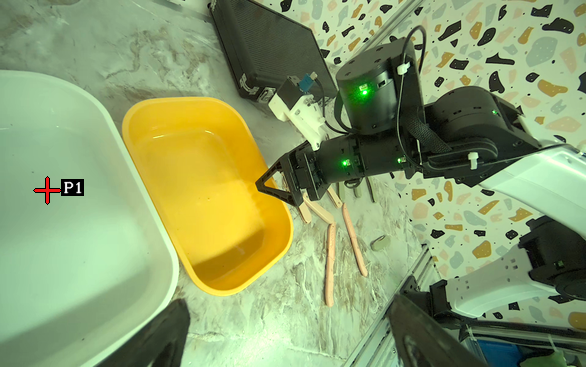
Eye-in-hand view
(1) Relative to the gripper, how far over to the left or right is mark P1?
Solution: Left 0.257 metres
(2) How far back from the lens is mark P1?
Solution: 0.218 metres
